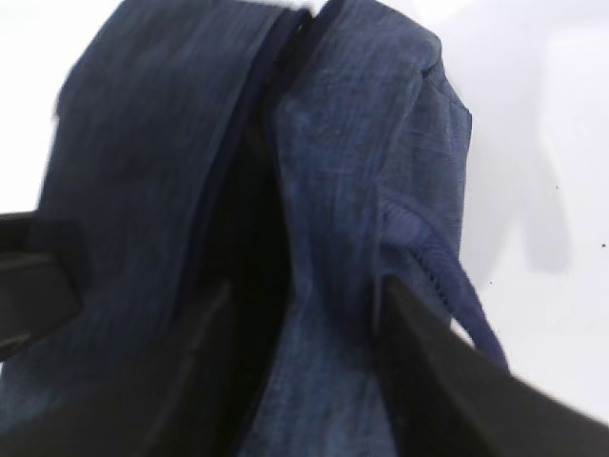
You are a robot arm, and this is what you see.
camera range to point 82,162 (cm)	11.9
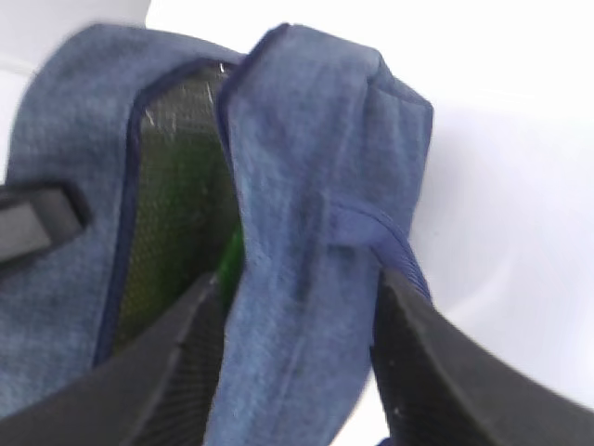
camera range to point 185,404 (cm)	8.6
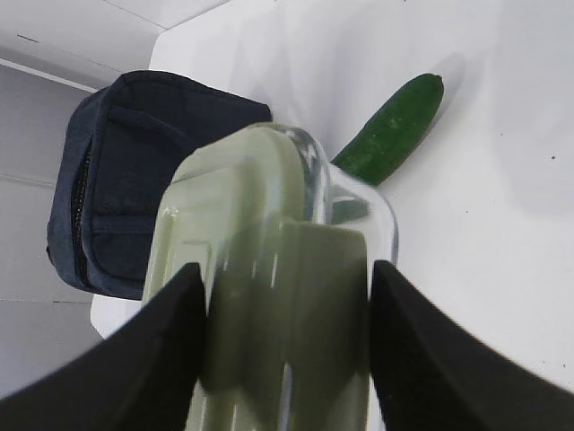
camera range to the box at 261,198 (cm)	11.6
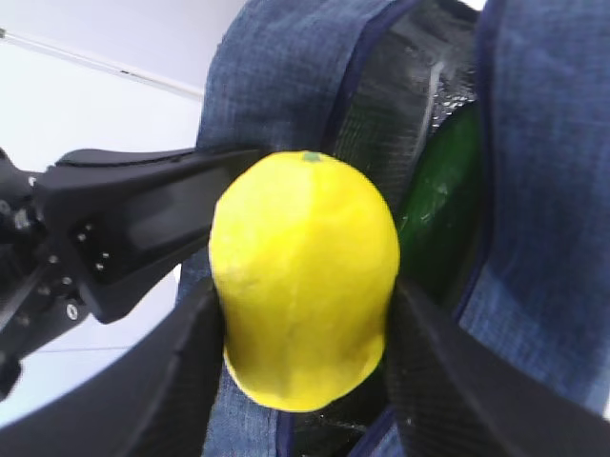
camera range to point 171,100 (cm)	130.6
